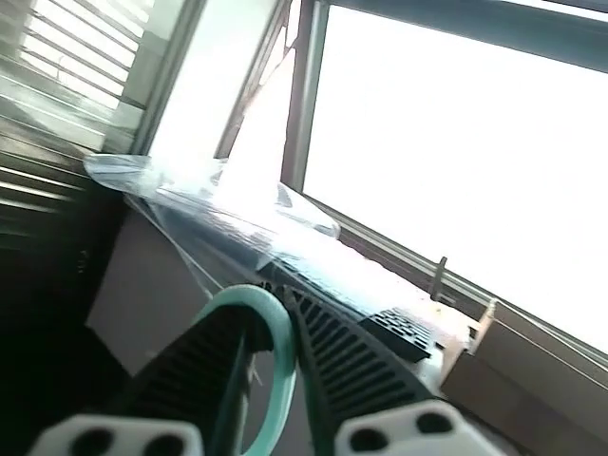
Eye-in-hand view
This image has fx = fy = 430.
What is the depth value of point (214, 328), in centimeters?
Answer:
Somewhere near 11.1 centimeters.
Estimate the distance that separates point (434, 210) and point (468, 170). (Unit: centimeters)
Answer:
11.6 centimeters
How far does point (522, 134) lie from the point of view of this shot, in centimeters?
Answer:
I'd estimate 84.1 centimeters.
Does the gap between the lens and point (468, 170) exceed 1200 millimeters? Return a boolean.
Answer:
False
